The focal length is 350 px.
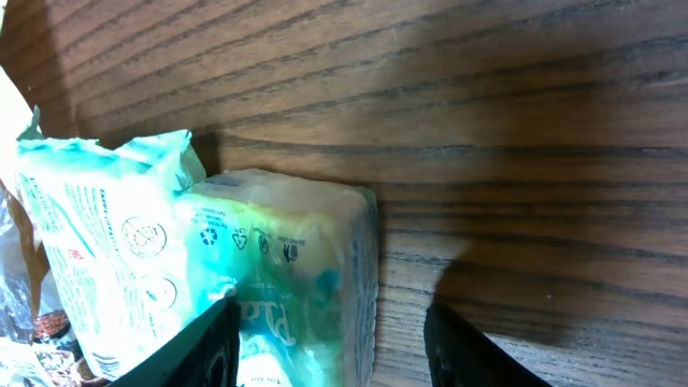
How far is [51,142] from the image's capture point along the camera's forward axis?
0.107 meters

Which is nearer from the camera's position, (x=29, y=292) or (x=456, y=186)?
(x=456, y=186)

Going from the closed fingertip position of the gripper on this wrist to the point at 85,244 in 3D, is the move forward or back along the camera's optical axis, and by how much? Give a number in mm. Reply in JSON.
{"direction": "forward", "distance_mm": 24}

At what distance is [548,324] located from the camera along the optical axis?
87 mm

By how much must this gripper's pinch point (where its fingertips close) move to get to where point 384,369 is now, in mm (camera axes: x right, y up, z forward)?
(14, -23, 19)

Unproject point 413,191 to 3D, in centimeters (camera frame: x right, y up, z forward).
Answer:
(1.9, 0.0, 9.1)

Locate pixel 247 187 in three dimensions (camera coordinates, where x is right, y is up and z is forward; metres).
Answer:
(-0.026, 0.001, 0.096)

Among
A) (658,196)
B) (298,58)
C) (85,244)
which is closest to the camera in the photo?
(658,196)

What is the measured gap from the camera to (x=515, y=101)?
0.075 metres

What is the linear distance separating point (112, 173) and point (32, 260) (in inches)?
3.61

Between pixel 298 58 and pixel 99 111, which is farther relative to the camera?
pixel 99 111

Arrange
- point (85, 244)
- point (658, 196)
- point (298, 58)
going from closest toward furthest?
point (658, 196)
point (298, 58)
point (85, 244)

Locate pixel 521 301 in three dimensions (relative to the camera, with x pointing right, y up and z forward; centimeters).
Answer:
(4.6, -2.8, 8.8)

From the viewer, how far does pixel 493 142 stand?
0.259 feet

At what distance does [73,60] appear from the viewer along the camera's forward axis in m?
0.129

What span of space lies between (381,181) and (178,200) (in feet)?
0.183

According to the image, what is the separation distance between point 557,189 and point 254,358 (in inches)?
3.48

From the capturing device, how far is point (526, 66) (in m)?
0.072

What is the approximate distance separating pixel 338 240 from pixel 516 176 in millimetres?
43

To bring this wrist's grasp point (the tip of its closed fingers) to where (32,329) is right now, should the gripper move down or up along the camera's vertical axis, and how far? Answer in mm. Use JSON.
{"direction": "down", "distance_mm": 26}

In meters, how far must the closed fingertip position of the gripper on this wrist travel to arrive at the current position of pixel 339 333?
0.012

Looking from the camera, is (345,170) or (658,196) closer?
(658,196)

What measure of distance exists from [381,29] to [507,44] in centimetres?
2.8

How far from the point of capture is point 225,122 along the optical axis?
0.109 m

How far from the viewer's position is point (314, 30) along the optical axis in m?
0.088

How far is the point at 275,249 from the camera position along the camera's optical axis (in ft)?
0.264
